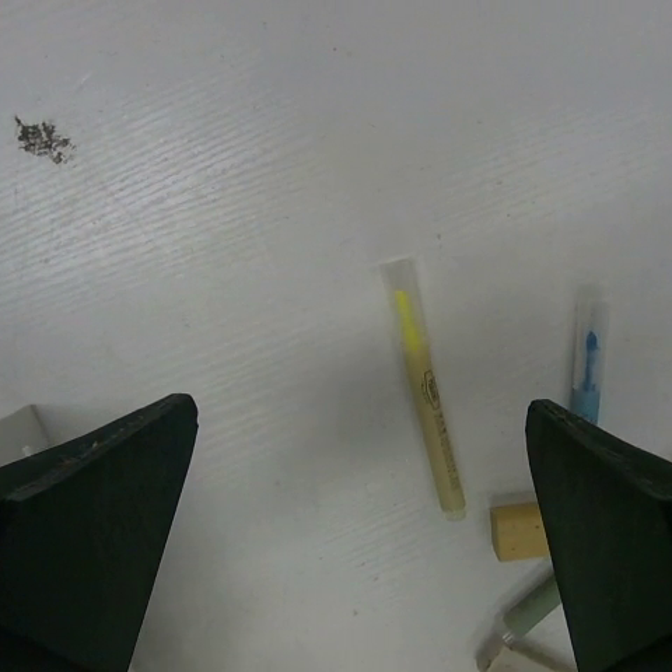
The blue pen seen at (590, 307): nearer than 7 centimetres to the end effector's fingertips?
No.
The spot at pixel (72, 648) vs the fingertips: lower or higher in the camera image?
Lower.
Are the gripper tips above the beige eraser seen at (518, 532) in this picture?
Yes.
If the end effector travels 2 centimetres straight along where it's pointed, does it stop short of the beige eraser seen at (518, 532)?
No.
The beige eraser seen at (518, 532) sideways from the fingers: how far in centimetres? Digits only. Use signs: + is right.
7
